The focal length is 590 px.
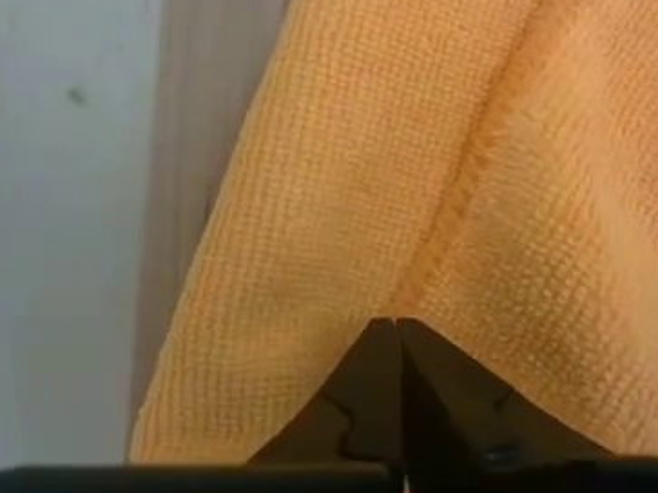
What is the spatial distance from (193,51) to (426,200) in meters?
0.054

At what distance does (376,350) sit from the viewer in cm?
8.8

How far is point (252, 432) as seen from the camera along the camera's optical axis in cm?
11.0

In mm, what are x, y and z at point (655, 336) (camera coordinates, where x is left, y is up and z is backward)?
(-63, -17, -111)

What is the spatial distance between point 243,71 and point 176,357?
0.186ft

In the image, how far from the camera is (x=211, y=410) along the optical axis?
0.109 metres

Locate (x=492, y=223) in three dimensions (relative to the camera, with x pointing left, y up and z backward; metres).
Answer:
(-0.031, 0.004, -0.112)

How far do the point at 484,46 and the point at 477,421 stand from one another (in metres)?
0.078

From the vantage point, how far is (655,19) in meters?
0.117

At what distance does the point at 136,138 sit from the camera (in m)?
0.114

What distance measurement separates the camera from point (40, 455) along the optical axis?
113mm

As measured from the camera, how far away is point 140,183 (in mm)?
114

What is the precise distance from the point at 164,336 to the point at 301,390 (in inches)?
1.14

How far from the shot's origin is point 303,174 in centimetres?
10.9

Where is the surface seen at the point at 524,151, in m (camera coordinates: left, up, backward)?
(-0.037, 0.018, -0.111)

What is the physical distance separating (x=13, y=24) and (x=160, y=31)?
1.08 inches

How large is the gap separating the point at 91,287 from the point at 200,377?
2.8 centimetres

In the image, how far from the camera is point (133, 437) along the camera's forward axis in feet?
0.366
